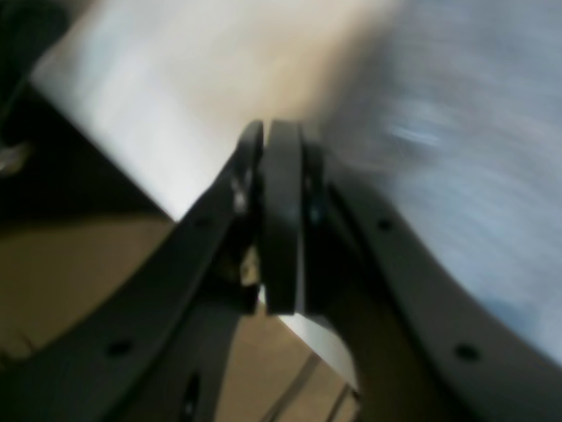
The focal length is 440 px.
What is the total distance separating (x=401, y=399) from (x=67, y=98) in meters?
0.420

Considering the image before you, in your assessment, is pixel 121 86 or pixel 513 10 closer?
pixel 513 10

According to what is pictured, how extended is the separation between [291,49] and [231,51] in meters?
0.049

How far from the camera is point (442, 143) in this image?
25.4 cm

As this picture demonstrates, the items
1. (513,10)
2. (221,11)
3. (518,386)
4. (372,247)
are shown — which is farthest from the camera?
(221,11)

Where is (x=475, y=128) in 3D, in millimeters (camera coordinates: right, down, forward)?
(109, -46, 245)

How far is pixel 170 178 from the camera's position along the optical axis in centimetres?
35.9

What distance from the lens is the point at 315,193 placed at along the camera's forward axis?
9.6 centimetres

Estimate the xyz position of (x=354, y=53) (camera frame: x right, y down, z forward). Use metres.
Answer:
(0.046, -0.099, 0.273)

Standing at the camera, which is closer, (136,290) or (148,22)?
(136,290)

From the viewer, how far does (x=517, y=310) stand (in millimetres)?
247

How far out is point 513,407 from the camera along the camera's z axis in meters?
0.051

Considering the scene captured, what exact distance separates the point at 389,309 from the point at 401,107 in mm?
217

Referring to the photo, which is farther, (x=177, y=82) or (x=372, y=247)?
(x=177, y=82)

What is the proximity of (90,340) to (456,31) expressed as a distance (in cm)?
24.9

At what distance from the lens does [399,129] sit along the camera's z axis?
26.5 centimetres

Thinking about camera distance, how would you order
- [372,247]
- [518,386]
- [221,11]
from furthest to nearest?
[221,11], [372,247], [518,386]

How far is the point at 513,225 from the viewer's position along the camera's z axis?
9.57 inches

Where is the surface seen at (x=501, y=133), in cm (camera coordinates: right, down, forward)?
(12.1, -4.3, 23.9)

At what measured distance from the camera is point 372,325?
76 millimetres

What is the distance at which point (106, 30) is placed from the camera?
1.218 ft

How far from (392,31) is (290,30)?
71 mm

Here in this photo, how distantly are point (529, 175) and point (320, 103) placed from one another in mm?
132
